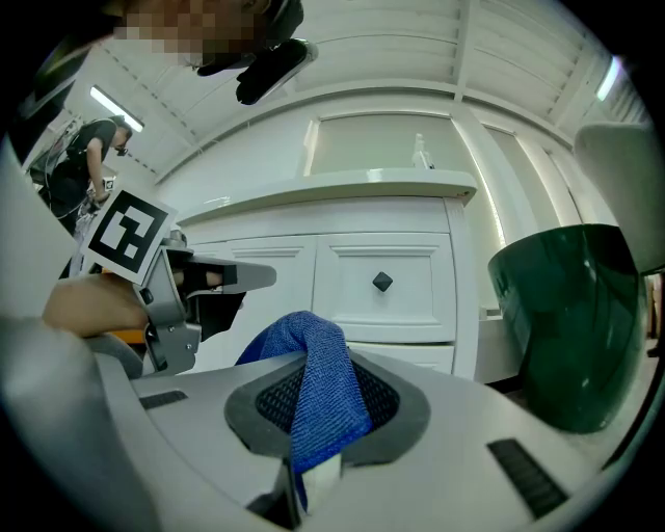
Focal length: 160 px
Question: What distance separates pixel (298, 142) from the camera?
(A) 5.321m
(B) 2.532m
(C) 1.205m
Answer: (C) 1.205m

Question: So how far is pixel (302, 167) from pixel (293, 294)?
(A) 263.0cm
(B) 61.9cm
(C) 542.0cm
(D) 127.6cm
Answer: (D) 127.6cm

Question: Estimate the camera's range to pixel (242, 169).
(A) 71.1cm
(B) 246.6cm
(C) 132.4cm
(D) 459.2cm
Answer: (C) 132.4cm

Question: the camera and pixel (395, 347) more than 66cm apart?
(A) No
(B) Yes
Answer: (A) No

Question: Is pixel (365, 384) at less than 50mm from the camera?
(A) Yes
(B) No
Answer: (B) No

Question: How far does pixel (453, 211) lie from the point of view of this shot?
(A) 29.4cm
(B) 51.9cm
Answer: (A) 29.4cm

